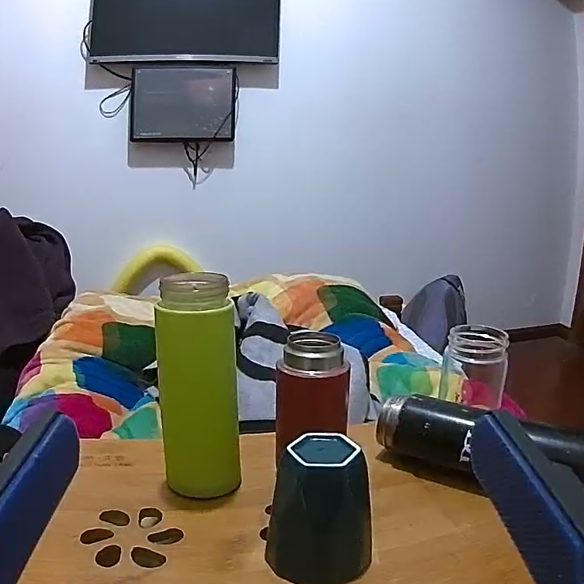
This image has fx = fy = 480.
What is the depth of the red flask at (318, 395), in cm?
38.3
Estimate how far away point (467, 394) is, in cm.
41.9
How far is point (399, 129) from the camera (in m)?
1.947
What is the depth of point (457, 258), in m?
2.155
